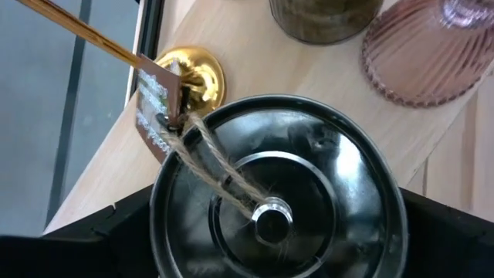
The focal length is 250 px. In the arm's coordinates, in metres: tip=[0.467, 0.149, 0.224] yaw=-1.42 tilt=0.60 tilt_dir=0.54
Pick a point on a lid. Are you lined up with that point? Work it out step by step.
Lid: at (325, 230)
Where the gripper would land if lowered vertically: (272, 185)
Offset right in the image ~ 0.021 m
Offset up in the image ~ -0.014 m
Image right, in the arm's axes = (cos(yaw), sin(yaw)) = (cos(-1.42), sin(-1.42)) = (0.150, -0.989)
Image up, in the arm's axes = (-sin(yaw), cos(yaw)) = (0.989, 0.150)
Move = offset right * image right + offset up * image up = 0.021 * (0.150, -0.989) + (-0.014) * (0.989, 0.150) = (-0.011, -0.023) m
New position = tip + move = (0.467, 0.149) + (-0.011, -0.023) = (0.456, 0.126) m
Length of the move = sqrt((-0.011)**2 + (-0.023)**2) = 0.025 m
Lined up (within 0.02 m)? 0.025 >= 0.02, so no
